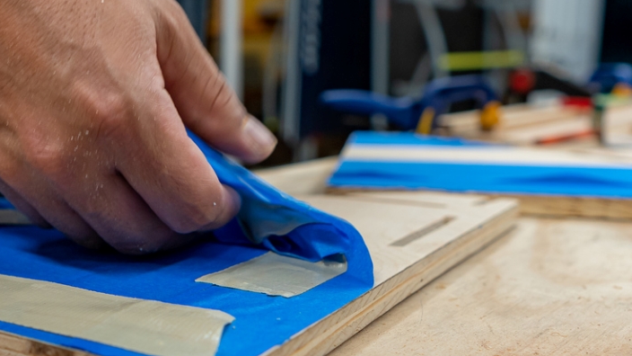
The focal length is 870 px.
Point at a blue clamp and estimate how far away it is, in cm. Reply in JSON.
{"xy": [421, 105], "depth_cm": 98.5}
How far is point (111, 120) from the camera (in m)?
0.377
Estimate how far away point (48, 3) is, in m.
0.376
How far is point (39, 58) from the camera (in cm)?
37.4
